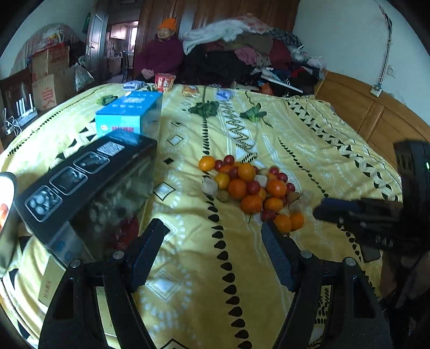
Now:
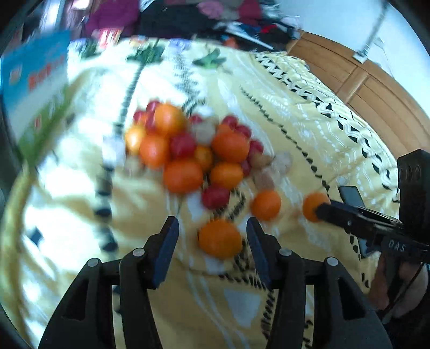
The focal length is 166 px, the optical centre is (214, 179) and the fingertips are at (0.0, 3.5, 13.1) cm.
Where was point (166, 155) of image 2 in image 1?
[245, 192]
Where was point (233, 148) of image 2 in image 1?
[277, 189]
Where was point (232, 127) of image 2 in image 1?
[275, 175]
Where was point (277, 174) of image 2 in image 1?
[302, 204]
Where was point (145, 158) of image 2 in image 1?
[232, 193]
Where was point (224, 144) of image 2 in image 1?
[272, 187]
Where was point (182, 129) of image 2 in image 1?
[253, 178]
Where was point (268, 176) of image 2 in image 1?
[297, 205]
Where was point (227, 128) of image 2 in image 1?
[273, 176]
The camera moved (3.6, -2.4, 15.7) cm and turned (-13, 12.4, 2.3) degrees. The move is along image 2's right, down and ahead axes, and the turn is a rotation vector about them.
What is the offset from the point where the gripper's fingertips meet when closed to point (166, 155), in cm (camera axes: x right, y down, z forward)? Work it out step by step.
In image 1: (245, 192)
Lens distortion: too large to triangulate
Depth by eye ≈ 15.8 cm
Right of the camera ≈ -4.8 cm
Down from the camera ≈ -2.4 cm
From the fingertips = (right, down, depth) - fingertips = (-4.8, -2.4, 15.8) - (0.0, 3.5, 13.1) = (-4.8, -5.9, 2.7) cm
Would closing now pinch that exact spot? no
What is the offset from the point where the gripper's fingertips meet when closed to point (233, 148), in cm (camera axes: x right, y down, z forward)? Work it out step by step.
In image 1: (277, 189)
Lens distortion: small
Corrected for the turn = (277, 189) rotated by (13, -12.4, -2.3) degrees = (238, 150)
Disparity in x = 238 - 233 = 5 px, too small to triangulate
Depth by eye ≈ 18.3 cm
Right of the camera = (x - centre x) * depth / focal length = (233 - 214) * 18.3 / 166 = 2.1 cm
Down from the camera = (y - centre y) * depth / focal length = (148 - 179) * 18.3 / 166 = -3.4 cm
From the fingertips = (right, down, depth) - fingertips = (2.1, -3.4, 18.3) - (0.0, 3.5, 13.1) = (2.1, -6.9, 5.2) cm
Would closing now pinch that exact spot? no
